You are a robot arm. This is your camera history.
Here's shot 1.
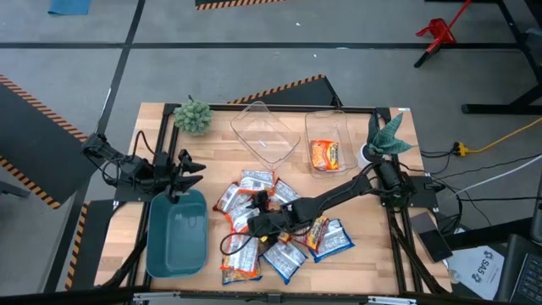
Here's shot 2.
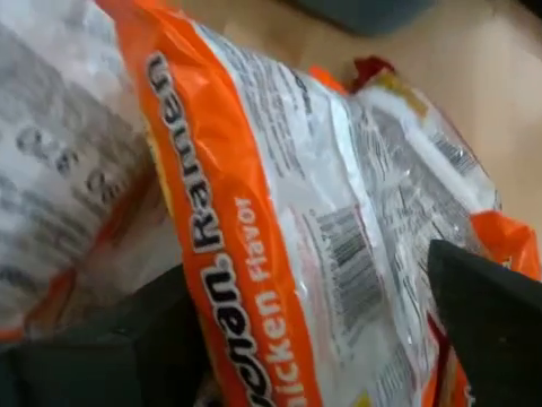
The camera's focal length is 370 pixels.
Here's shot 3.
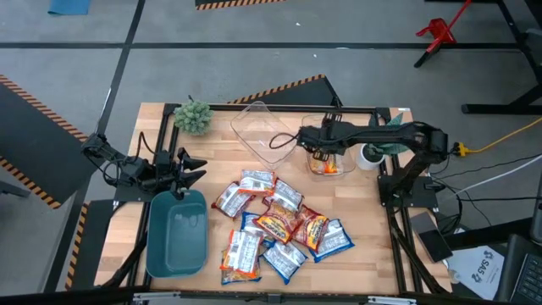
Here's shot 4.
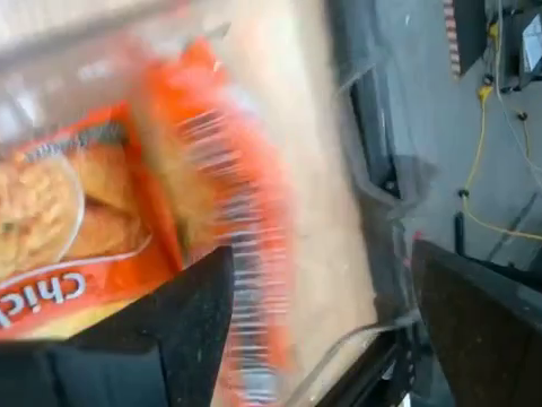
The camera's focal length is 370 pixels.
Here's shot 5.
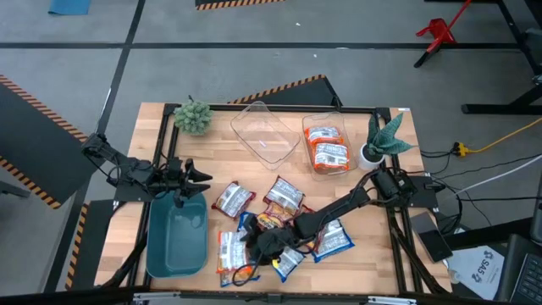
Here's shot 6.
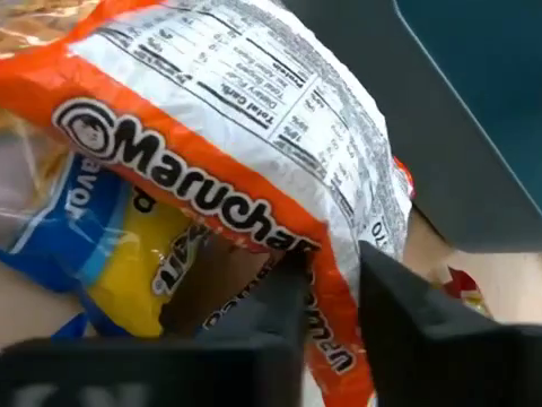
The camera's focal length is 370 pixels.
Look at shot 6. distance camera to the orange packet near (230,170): 7.9 centimetres.
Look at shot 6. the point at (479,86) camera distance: 32.4 centimetres.
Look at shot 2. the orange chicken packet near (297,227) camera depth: 7.6 centimetres.
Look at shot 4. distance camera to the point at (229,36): 20.9 centimetres.
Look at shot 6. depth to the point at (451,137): 18.9 centimetres.
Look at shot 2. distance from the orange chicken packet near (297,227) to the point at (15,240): 5.7 centimetres.
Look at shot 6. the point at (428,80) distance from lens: 17.2 centimetres.
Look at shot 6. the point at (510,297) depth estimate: 31.5 centimetres.
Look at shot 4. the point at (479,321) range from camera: 7.2 centimetres.
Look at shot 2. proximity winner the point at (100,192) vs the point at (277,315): The point at (277,315).
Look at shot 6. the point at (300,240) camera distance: 8.5 centimetres.
